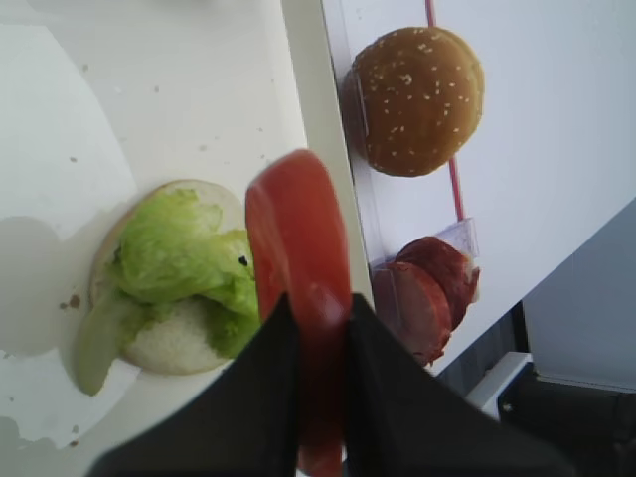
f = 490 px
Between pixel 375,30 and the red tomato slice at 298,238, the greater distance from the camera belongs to pixel 375,30.
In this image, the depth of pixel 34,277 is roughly 19.1 cm.
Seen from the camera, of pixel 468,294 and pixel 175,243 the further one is pixel 468,294.
